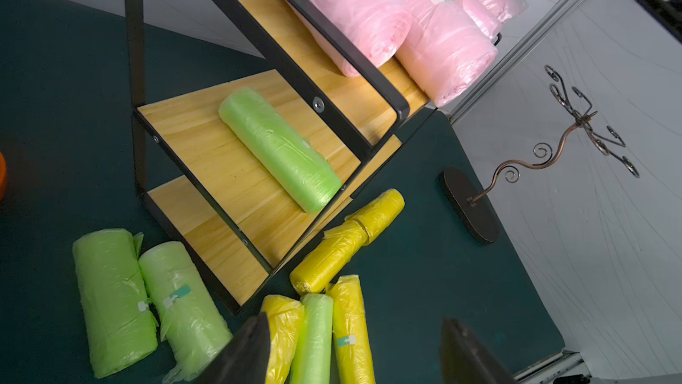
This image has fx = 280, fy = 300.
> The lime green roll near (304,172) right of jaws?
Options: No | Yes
No
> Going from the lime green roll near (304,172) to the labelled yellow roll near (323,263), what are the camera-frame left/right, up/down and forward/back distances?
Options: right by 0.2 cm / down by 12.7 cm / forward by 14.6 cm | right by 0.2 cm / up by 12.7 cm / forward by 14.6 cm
right by 0.2 cm / down by 12.7 cm / forward by 14.6 cm
